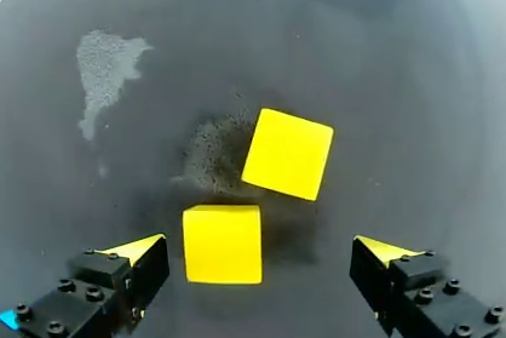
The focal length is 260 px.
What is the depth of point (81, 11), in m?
0.140
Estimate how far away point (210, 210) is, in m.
0.099
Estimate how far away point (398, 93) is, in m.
0.135
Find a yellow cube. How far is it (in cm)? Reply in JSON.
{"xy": [291, 147], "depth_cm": 9.7}
